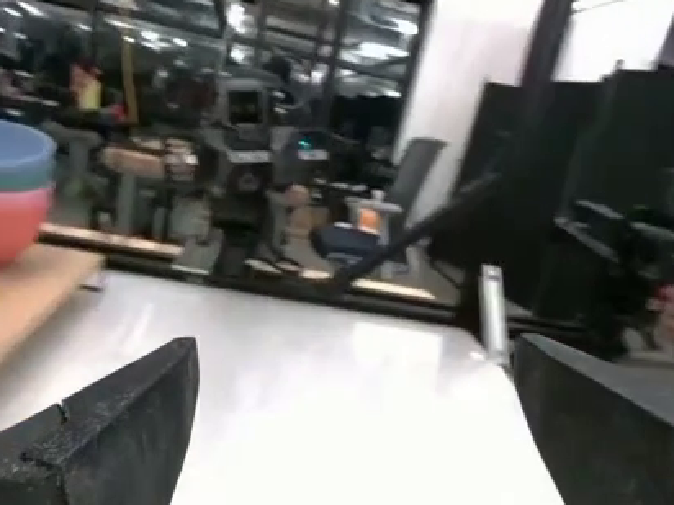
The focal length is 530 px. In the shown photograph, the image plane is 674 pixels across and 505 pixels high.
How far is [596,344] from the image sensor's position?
0.88 m

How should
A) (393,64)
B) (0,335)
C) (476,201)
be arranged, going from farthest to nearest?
(393,64) → (476,201) → (0,335)

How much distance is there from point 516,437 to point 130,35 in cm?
395.3

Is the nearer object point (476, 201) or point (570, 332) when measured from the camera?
point (476, 201)

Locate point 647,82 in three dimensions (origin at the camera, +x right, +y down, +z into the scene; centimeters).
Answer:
(172.1, -94.5, 305.2)

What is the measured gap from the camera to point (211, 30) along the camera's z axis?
3869 millimetres

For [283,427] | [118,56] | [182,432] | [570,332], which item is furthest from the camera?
[118,56]

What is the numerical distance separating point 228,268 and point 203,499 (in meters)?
0.45

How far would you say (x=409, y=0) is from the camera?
13.623 feet

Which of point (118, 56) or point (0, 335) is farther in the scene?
point (118, 56)

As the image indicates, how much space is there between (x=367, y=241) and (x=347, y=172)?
15.99 inches

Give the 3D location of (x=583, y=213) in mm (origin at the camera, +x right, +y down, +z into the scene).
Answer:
(429, -68, 949)

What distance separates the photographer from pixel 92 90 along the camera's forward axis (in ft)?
11.67

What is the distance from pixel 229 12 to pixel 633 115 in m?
2.78

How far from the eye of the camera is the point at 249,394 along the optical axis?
50.1cm

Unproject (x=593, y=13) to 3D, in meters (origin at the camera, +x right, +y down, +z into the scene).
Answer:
(1.829, -1.710, 3.924)

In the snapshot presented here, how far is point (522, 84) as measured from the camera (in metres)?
0.78

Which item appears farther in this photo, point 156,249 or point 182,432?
point 156,249

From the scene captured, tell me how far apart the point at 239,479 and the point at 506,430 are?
306mm

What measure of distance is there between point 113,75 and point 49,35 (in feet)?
1.53

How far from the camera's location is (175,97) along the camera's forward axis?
12.696ft

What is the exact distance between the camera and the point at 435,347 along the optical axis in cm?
74.6

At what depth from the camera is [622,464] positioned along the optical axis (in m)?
0.08
